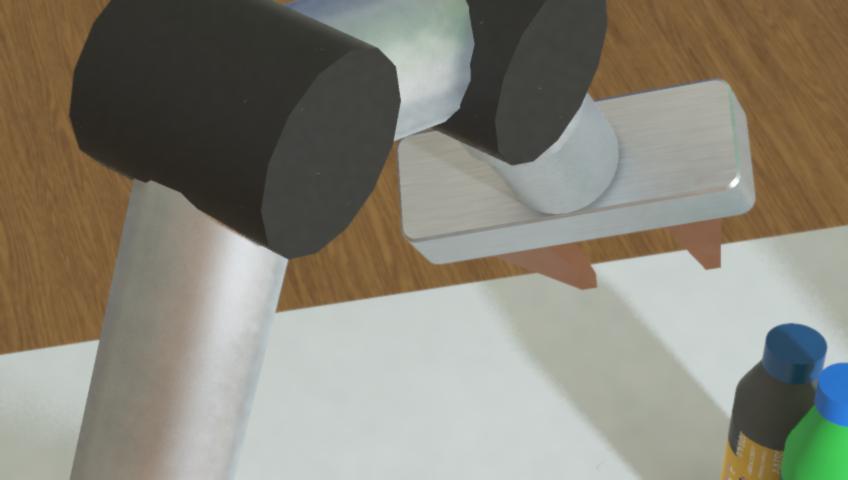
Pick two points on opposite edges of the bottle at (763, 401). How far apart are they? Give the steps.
True size ≈ 3.7 cm
Edge pixels: (735, 395), (806, 412)
Apparent size = √((806 − 735)² + (412 − 395)²) = 73 px
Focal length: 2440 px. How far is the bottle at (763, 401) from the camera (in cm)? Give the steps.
Distance = focal length × true size ÷ apparent size = 2440 × 3.7 ÷ 73 = 123.7 cm
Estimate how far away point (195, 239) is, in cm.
76.6
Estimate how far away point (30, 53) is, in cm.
312.9
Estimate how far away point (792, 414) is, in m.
1.182
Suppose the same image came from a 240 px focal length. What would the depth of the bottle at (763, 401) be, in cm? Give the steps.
Distance = focal length × true size ÷ apparent size = 240 × 3.7 ÷ 73 = 12.2 cm
